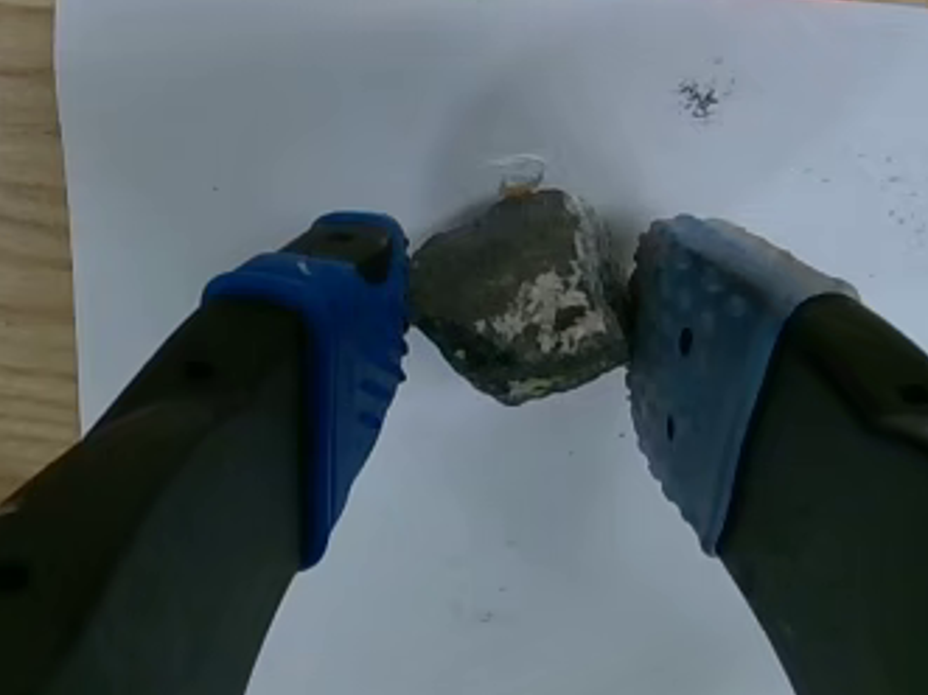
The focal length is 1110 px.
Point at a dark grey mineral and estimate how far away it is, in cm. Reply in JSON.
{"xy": [520, 290], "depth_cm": 12.9}
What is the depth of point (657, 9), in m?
0.112
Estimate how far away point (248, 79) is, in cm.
11.9
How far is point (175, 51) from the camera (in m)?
0.119
